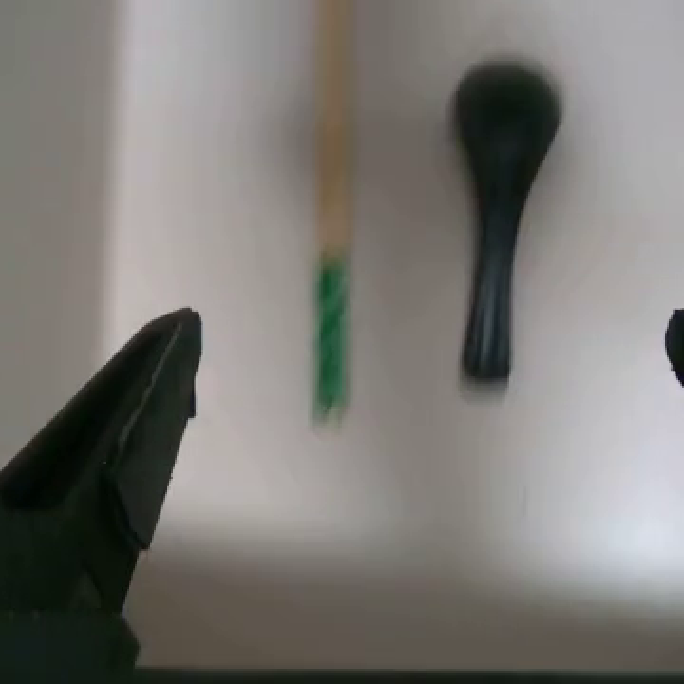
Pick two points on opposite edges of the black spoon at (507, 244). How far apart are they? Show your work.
Real span ≈ 13.1 cm
Edges: (507, 63), (507, 379)
Apparent span = 379 - 63 = 316 px
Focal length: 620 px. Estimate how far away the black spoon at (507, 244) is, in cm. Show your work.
Depth = focal length × real span / apparent span = 620 × 13.1 / 316 = 25.7 cm
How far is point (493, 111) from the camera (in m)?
0.244
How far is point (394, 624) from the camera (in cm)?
29.3
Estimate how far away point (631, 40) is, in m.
0.257
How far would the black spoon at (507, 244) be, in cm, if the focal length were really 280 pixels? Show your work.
Depth = focal length × real span / apparent span = 280 × 13.1 / 316 = 11.6 cm
